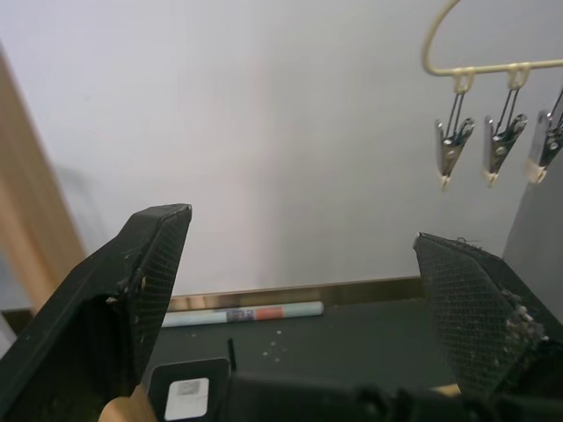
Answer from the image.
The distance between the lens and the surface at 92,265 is 0.07 meters.
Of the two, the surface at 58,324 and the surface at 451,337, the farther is the surface at 451,337.
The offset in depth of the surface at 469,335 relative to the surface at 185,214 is -0.02 meters.
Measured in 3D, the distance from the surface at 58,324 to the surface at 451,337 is 0.09 meters.
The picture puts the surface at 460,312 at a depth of 0.08 meters.
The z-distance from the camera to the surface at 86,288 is 0.07 meters.
